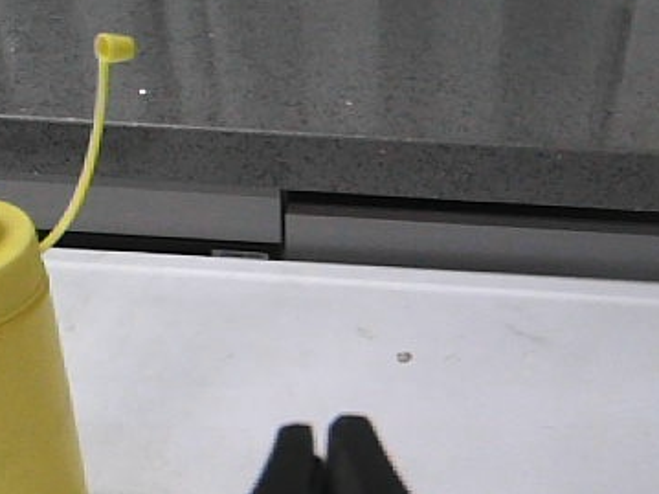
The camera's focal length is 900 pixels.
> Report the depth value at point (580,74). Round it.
63 cm
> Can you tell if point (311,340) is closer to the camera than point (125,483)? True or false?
false
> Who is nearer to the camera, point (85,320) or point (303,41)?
point (85,320)
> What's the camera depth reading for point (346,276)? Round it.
58 cm
